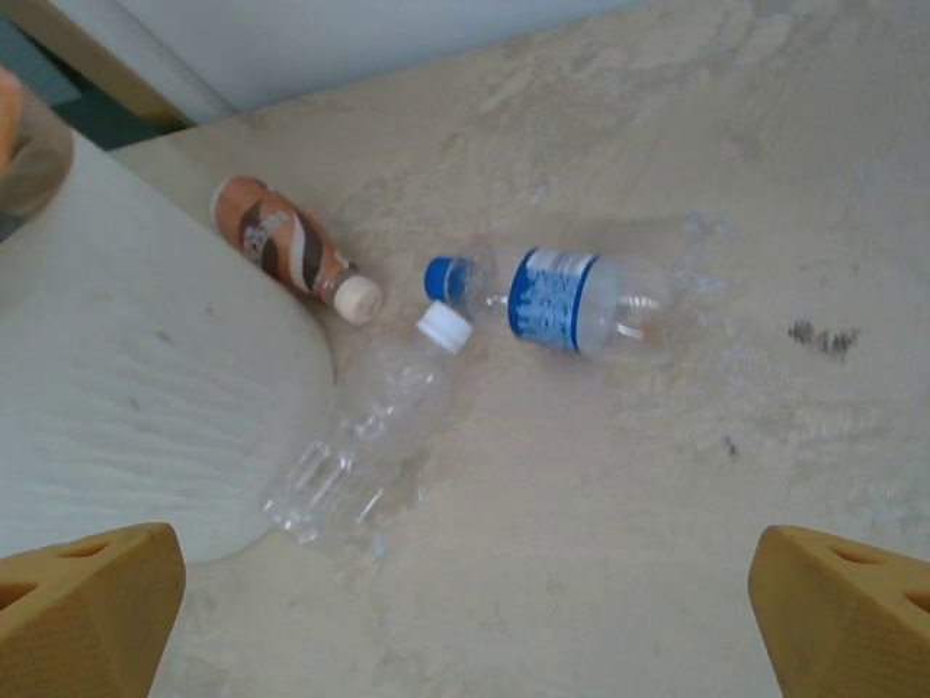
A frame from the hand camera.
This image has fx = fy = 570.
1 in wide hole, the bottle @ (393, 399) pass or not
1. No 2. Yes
1
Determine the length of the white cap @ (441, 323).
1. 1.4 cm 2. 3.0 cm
2
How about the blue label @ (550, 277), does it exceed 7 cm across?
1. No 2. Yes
1
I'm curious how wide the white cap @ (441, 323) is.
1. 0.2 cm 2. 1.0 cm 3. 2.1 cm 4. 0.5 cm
3
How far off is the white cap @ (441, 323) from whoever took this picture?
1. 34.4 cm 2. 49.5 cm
1
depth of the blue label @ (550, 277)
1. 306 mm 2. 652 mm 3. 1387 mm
1
